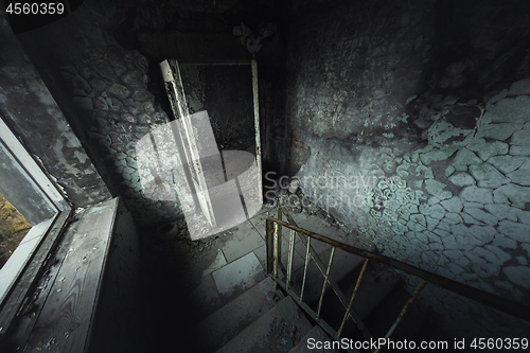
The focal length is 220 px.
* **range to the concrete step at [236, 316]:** 182.9 centimetres
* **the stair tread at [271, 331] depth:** 164.2 centimetres
